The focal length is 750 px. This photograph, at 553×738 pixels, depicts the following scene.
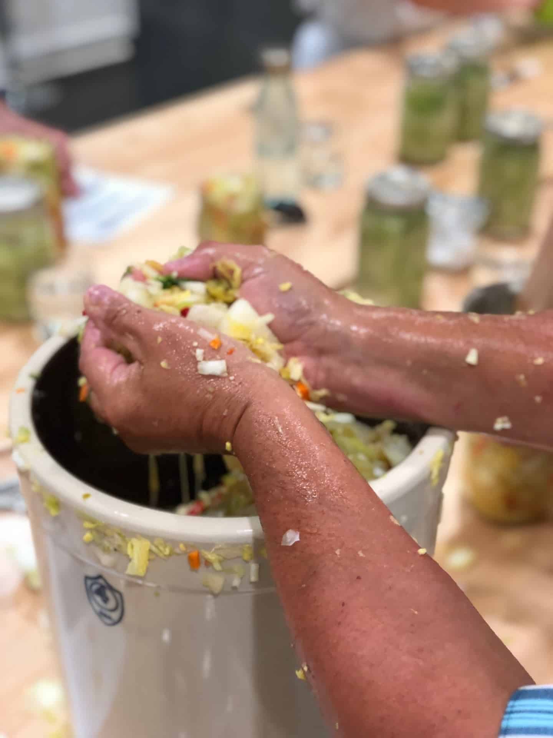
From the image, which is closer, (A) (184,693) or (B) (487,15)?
(A) (184,693)

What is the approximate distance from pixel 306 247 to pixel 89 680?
851mm

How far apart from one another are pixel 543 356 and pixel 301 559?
0.67 feet

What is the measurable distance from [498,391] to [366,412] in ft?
0.26

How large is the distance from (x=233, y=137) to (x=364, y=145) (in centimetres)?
27

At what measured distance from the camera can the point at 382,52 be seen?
79.0 inches

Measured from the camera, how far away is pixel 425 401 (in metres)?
0.44

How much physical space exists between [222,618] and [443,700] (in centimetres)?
11

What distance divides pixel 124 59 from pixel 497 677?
452 cm

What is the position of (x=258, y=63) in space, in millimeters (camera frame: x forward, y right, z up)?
(4016, -97, 1631)

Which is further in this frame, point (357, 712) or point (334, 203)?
point (334, 203)

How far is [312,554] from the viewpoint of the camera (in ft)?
1.10

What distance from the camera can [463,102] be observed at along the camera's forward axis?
1.55 meters

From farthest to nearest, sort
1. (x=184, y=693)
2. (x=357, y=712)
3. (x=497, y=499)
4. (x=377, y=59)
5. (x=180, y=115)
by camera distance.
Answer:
(x=377, y=59) → (x=180, y=115) → (x=497, y=499) → (x=184, y=693) → (x=357, y=712)

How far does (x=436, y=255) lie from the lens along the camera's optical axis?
3.81 feet

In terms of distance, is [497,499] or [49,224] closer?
[497,499]

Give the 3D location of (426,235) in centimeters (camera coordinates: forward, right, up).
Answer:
(104, 21, 19)

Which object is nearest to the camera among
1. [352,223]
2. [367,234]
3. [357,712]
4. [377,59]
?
[357,712]

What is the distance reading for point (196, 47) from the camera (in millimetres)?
4418

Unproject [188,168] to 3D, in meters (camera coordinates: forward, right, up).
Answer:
(1.42, -0.17, 0.38)

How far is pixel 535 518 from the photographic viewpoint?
0.73 metres

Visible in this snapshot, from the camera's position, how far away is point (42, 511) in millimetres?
395

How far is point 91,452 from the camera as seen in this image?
51cm
